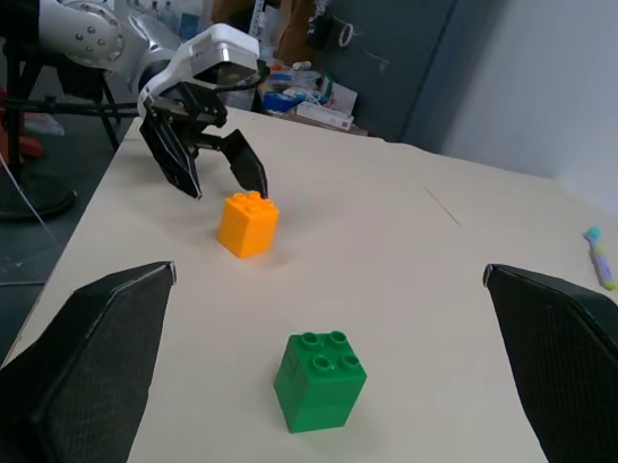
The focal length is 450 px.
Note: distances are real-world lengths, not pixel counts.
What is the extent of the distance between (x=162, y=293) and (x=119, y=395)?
26 millimetres

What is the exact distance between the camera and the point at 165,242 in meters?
0.331

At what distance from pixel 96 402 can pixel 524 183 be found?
87.5 centimetres

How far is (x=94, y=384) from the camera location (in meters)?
0.063

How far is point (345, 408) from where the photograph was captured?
0.721 feet

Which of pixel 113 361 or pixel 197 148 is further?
pixel 197 148

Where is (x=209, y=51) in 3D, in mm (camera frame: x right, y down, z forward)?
(-74, -134, 337)

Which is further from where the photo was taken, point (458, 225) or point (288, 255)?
point (458, 225)

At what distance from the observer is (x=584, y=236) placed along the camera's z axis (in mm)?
644

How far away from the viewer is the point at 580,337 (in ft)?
0.226

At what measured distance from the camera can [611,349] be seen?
0.208ft

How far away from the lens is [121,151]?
44.5 centimetres

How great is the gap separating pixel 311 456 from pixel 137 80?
1.088 ft

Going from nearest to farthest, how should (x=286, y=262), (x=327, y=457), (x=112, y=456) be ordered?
(x=112, y=456) → (x=327, y=457) → (x=286, y=262)

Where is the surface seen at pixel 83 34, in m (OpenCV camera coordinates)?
(-0.179, -0.156, 0.356)

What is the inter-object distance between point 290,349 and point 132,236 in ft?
0.552

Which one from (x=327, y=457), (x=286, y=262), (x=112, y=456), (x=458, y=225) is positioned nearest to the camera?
(x=112, y=456)

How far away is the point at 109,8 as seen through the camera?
363 mm

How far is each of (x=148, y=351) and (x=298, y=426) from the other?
0.499 ft

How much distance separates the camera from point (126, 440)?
7.3 cm

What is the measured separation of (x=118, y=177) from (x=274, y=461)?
0.954ft

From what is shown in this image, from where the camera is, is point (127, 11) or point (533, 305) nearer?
point (533, 305)

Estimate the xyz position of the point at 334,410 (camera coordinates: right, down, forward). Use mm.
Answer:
(13, 88, 218)
